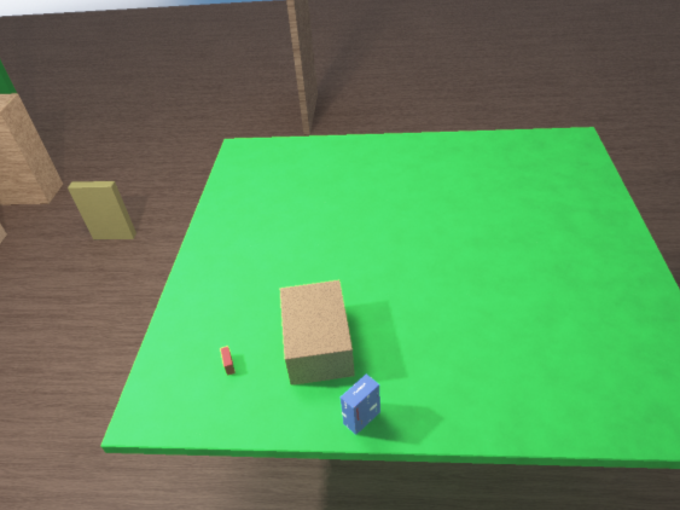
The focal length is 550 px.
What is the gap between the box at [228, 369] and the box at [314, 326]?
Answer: Approx. 114 mm
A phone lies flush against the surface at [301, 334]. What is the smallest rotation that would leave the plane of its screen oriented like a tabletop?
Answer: Approx. 0°
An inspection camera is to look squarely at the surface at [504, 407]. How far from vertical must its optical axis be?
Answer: Approx. 0°
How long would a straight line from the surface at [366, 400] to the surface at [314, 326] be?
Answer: Approx. 201 mm
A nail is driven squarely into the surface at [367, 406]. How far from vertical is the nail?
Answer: Approx. 90°
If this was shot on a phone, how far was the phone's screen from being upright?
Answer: Approx. 42°
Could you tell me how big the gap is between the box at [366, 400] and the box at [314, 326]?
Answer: Approx. 67 mm
